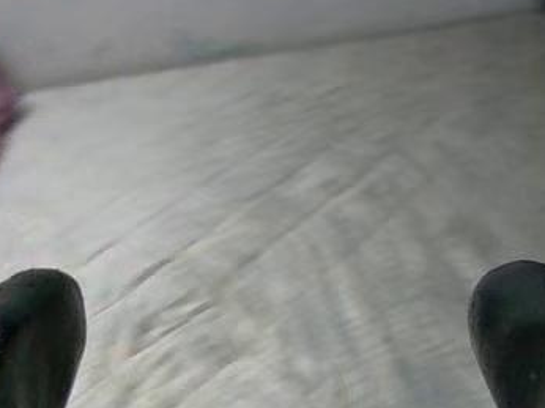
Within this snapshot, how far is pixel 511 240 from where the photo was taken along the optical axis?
774 mm

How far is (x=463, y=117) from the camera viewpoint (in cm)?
107.7

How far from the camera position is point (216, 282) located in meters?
0.746

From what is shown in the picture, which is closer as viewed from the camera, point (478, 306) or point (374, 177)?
point (478, 306)

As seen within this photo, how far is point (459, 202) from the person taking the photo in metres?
0.857

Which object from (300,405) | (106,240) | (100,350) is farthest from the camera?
(106,240)

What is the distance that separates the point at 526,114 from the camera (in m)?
1.067

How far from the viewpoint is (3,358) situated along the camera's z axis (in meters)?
0.068

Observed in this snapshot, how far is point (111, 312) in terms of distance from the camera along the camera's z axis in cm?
71.5

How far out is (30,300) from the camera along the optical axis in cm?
8.1

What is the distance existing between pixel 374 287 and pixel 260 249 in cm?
15.8

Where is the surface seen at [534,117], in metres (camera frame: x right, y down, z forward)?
(0.417, -0.135, 1.058)

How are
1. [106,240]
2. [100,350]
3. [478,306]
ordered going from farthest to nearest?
1. [106,240]
2. [100,350]
3. [478,306]

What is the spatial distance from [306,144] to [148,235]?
322 mm

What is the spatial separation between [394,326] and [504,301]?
1.894ft

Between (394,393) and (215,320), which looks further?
(215,320)

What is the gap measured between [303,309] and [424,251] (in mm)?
175

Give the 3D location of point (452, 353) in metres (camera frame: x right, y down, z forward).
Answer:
(0.173, 0.145, 0.615)

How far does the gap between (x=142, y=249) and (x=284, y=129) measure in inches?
14.95

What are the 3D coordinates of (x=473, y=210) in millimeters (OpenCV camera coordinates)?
(256, 10, 836)

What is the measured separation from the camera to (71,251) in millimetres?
833

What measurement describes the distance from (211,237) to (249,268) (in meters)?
0.090

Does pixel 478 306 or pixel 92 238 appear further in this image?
pixel 92 238
